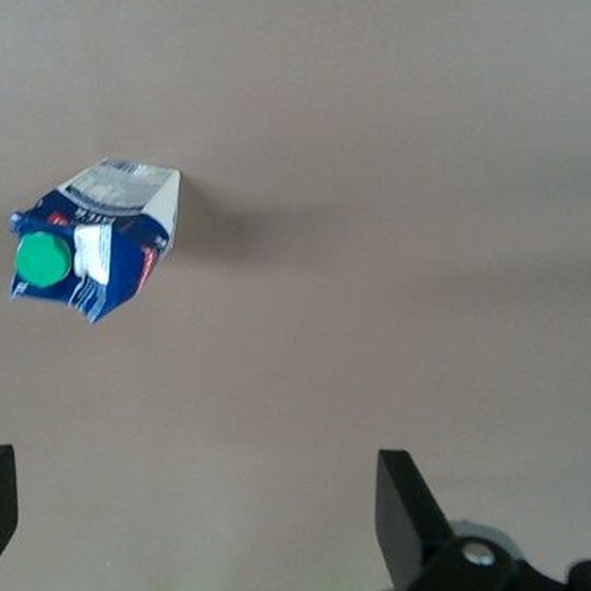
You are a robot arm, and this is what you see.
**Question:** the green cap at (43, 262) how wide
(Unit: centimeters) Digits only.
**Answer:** 3.4

